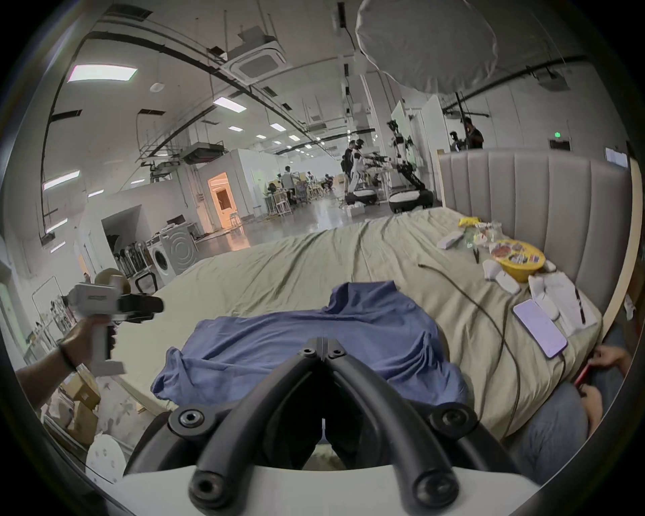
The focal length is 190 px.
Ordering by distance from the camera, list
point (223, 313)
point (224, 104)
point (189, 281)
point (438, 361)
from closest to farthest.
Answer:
point (438, 361) → point (223, 313) → point (189, 281) → point (224, 104)

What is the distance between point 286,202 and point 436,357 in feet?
20.067

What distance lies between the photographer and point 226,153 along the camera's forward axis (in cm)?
634.6

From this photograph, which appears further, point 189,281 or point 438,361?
point 189,281

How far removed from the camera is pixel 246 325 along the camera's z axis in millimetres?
479

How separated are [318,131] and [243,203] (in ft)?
14.300

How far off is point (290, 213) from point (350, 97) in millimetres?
5114

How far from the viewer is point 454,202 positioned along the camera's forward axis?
89.7 cm

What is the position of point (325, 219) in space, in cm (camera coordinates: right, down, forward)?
(6.2, -82.8, 398.6)

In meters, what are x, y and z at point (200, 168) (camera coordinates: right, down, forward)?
(-5.226, -3.840, 6.449)

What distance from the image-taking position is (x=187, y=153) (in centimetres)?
504.3

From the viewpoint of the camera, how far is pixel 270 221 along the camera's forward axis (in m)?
5.587

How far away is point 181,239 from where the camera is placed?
7.837 feet

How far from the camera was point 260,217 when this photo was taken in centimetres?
659.5

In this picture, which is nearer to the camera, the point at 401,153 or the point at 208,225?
the point at 401,153

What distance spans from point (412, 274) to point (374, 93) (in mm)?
6521

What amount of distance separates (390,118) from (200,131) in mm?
6840

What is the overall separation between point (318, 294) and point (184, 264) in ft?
9.216

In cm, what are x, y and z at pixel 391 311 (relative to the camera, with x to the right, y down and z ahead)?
(15.7, 12.1, 40.5)

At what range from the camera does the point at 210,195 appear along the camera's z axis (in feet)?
22.174

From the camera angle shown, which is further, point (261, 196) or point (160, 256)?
point (261, 196)

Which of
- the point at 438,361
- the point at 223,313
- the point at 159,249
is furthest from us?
the point at 159,249

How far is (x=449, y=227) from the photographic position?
0.749 meters
